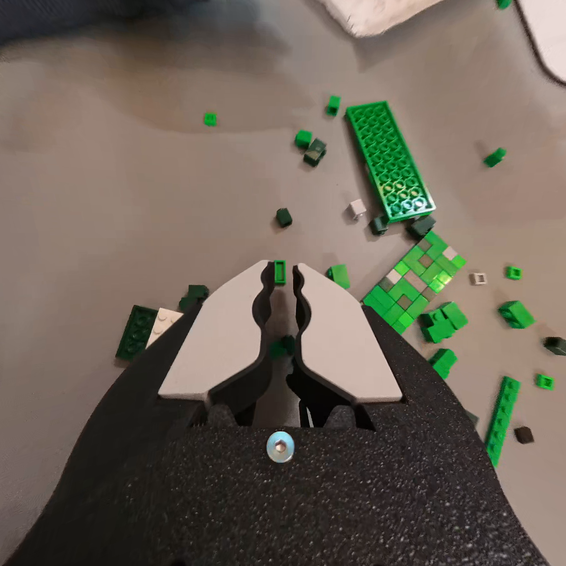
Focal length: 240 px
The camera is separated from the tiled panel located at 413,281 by 6 inches.
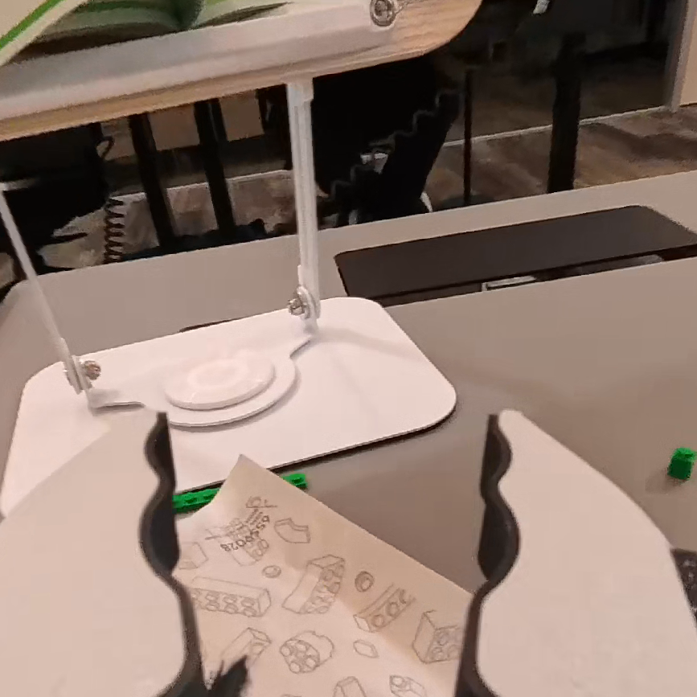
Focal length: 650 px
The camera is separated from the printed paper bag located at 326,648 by 8 inches.
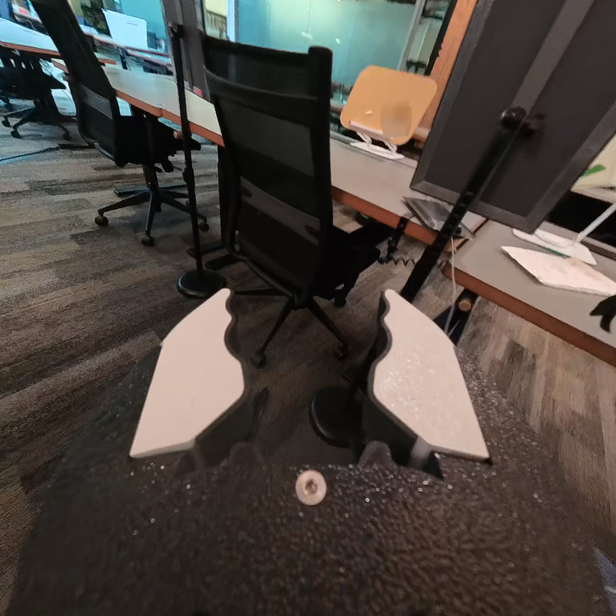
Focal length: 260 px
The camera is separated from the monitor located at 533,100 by 14 inches.
